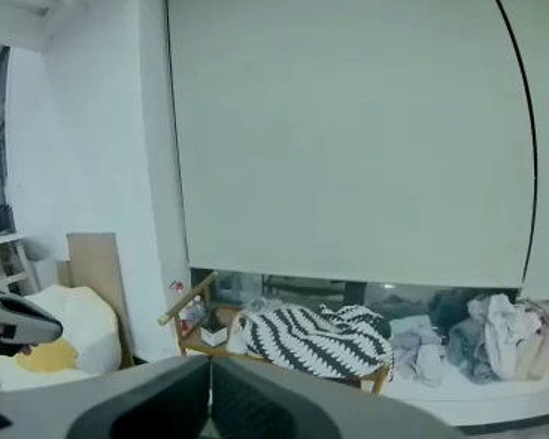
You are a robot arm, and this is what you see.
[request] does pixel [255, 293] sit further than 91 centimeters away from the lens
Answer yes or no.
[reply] yes
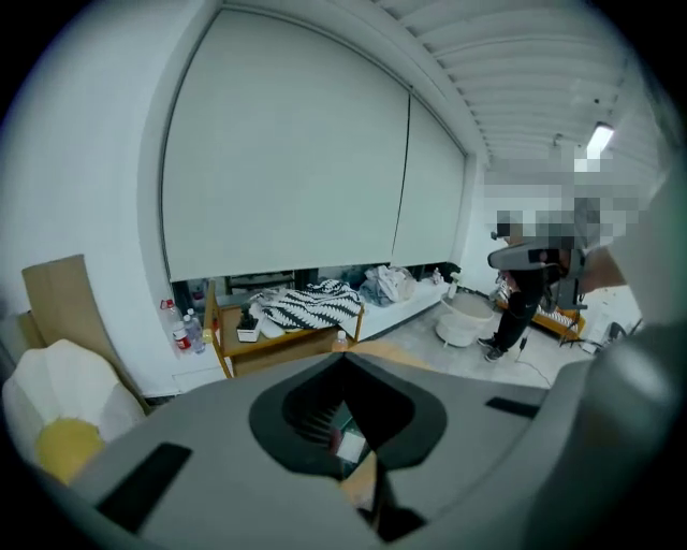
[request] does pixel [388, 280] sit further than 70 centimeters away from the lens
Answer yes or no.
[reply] yes
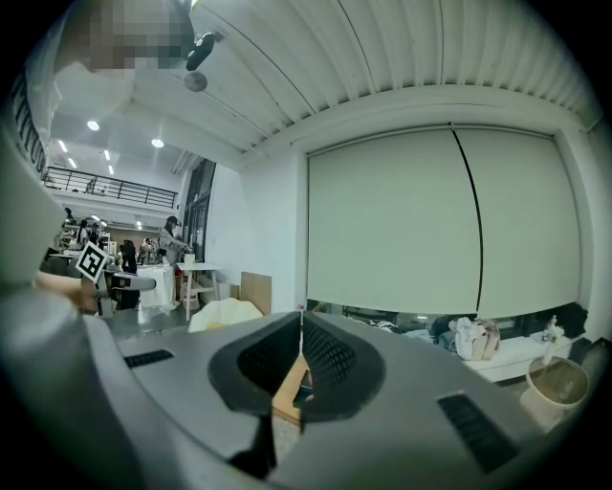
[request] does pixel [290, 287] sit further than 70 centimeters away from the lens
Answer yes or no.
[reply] yes
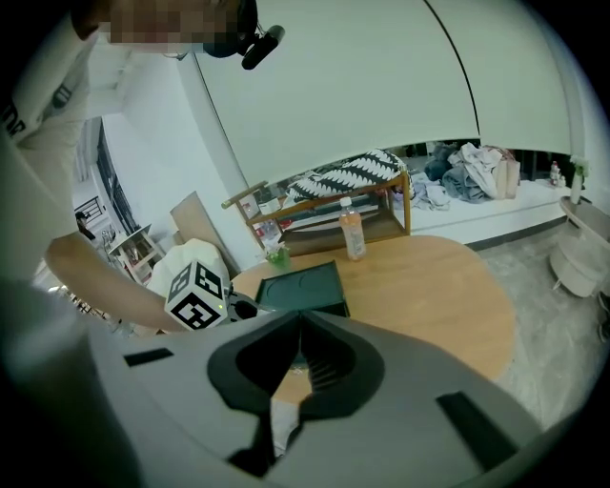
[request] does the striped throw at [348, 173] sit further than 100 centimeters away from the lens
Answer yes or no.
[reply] no
